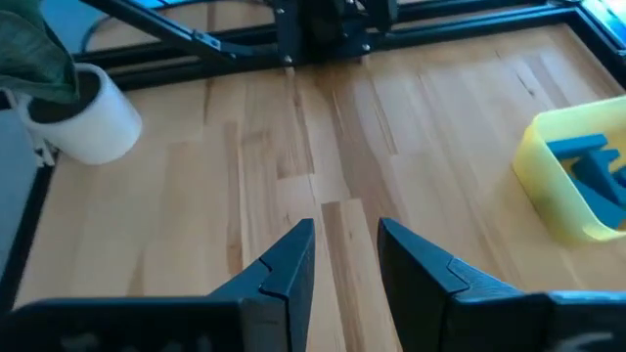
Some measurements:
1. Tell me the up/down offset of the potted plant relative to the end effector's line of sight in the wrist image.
Up 0.2 centimetres.
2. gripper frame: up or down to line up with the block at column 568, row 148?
Down.
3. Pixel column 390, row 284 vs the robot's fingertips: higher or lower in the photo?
Lower.
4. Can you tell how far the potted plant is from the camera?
~34.3 centimetres.
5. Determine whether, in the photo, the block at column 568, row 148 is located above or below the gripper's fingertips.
Above.
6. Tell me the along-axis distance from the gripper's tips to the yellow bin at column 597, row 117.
~23.3 centimetres.
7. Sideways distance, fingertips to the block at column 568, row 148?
Right 25.6 centimetres.
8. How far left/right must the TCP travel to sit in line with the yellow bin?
Right 27.9 centimetres.
